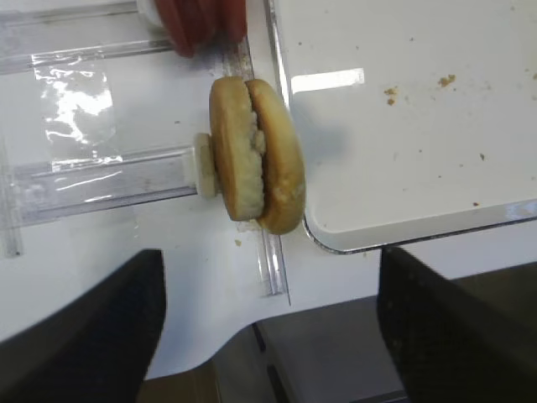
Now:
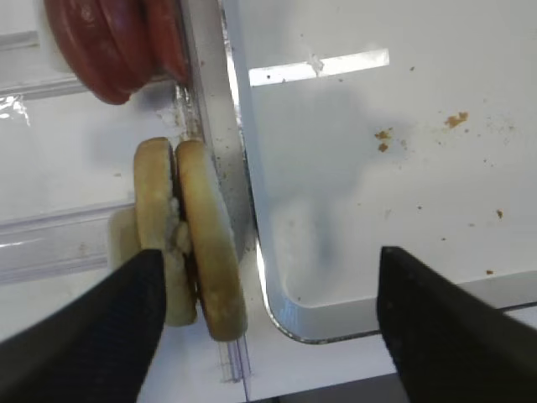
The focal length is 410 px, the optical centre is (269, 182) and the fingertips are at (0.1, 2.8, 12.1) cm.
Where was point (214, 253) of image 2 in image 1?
[287, 148]
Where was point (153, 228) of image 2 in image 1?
[240, 130]
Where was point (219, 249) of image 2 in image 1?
[291, 146]
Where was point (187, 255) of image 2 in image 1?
[262, 155]
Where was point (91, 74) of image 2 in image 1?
[179, 26]
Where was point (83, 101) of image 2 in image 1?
[149, 61]
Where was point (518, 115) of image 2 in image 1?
[493, 77]
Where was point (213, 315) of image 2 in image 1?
[282, 199]
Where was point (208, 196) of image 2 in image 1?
[281, 108]
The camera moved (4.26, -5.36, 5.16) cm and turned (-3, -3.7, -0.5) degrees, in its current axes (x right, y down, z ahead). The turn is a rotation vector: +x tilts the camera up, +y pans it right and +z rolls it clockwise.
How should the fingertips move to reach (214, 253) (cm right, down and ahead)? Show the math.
Match in image 1: (287, 148)
Lens distortion: small
Without the rotation = (287, 148) rotated by (3, 3.7, 0.5) degrees = (314, 126)
Disparity in y = 126 - 253 = -127 px
Pixels from centre = 126 - 182 = -56 px
Depth = (focal length * move down - pixels from centre * move ahead) / disparity = (410 * (-5.36) - (-56) * 5.16) / (-127) = (-2197.6 - (-288.96)) / (-127) = -1908.64 / (-127) = 15.0 cm
Right of the camera = (x - centre x) * depth / focal length = (214 - 269) * 15.0 / 410 = -2.0 cm
Down from the camera = (y - centre y) * depth / focal length = (253 - 182) * 15.0 / 410 = 2.6 cm
From the fingertips = (right, down, depth) - fingertips = (-2.0, 2.6, 15.0) - (0.1, 2.8, 12.1) = (-2.1, -0.2, 2.9) cm
Between the fingers? no
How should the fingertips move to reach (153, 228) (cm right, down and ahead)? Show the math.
Match in image 1: (240, 130)
Lens distortion: small
Without the rotation = (240, 130) rotated by (3, 3.7, 0.5) degrees = (267, 108)
Disparity in y = 108 - 228 = -120 px
Pixels from centre = 108 - 182 = -74 px
Depth = (focal length * move down - pixels from centre * move ahead) / disparity = (410 * (-5.36) - (-74) * 5.16) / (-120) = (-2197.6 - (-381.84)) / (-120) = -1815.76 / (-120) = 15.1 cm
Right of the camera = (x - centre x) * depth / focal length = (153 - 269) * 15.1 / 410 = -4.3 cm
Down from the camera = (y - centre y) * depth / focal length = (228 - 182) * 15.1 / 410 = 1.7 cm
From the fingertips = (right, down, depth) - fingertips = (-4.3, 1.7, 15.1) - (0.1, 2.8, 12.1) = (-4.4, -1.1, 3.0) cm
Between the fingers? no
